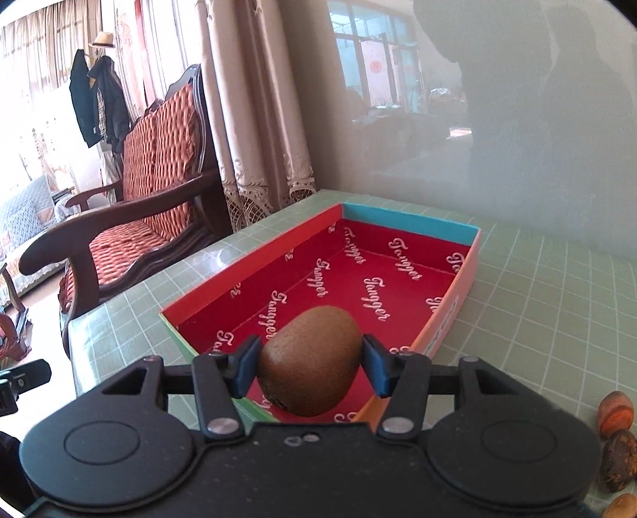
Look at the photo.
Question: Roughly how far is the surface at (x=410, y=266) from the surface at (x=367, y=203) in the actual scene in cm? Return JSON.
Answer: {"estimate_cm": 21.9}

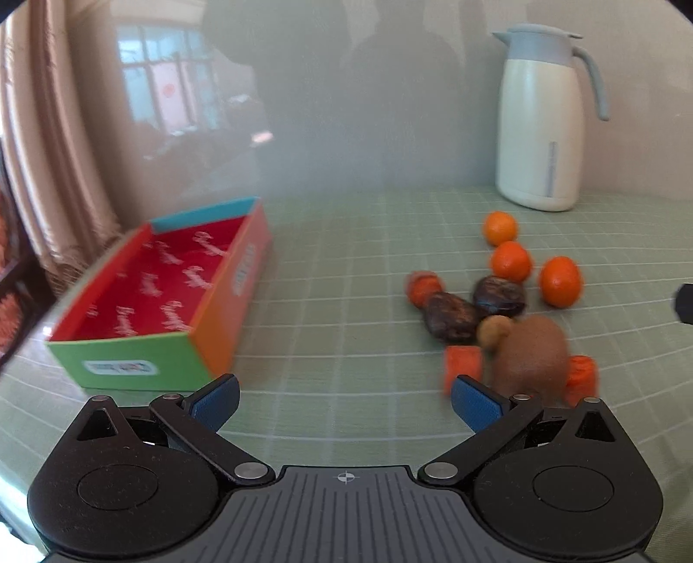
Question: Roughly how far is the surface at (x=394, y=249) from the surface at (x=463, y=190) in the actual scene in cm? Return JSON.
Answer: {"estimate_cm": 21.0}

